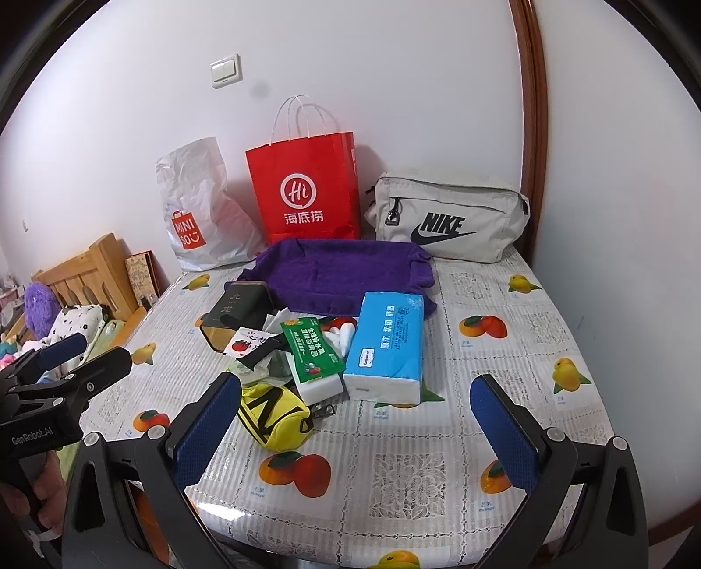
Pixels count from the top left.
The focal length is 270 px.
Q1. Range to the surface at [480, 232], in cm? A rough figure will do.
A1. Looks like 52 centimetres.

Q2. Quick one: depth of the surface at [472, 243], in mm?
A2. Around 531 millimetres.

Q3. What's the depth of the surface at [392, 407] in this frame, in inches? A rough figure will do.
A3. I'd estimate 12 inches.

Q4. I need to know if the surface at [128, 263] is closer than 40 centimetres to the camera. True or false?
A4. false

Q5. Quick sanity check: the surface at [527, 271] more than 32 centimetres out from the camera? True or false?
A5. true

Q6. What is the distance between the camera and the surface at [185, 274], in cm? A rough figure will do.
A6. It's 64 centimetres away.

